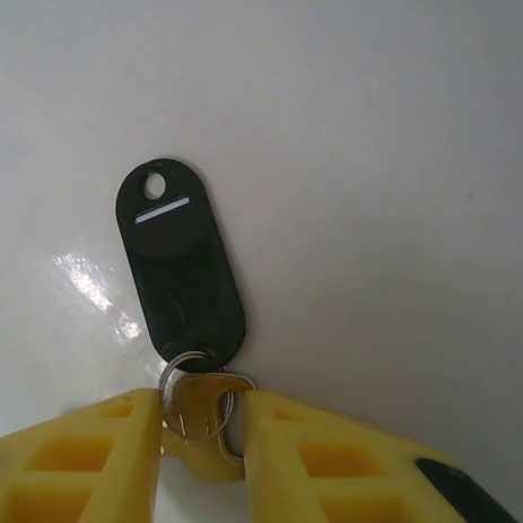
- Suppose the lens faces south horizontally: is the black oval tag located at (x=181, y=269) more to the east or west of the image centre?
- East.
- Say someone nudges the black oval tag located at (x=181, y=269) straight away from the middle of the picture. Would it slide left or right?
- Left.
